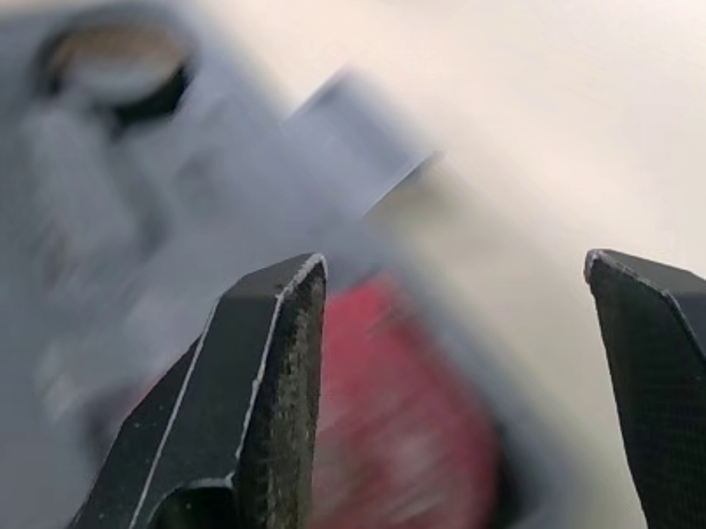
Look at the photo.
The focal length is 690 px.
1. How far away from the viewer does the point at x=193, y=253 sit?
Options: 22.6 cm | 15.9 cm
15.9 cm
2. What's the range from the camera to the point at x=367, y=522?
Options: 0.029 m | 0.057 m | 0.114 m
0.114 m
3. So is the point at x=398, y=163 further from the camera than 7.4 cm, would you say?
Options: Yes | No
Yes
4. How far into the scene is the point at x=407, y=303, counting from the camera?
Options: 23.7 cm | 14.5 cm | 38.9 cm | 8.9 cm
14.5 cm
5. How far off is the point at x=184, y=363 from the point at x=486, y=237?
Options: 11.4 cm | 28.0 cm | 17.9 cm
11.4 cm
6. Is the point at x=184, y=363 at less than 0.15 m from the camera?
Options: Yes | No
Yes
